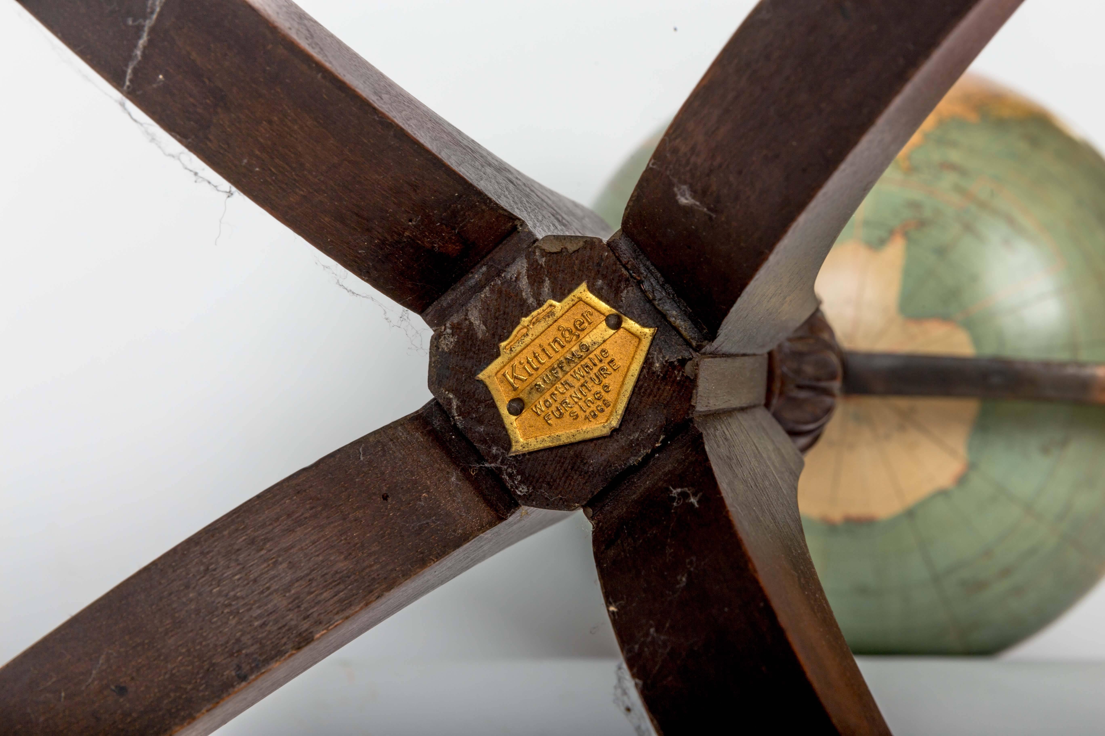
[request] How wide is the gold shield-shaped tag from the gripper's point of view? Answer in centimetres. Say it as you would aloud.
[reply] three centimetres
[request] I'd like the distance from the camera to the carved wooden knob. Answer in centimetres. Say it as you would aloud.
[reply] thirty-three centimetres
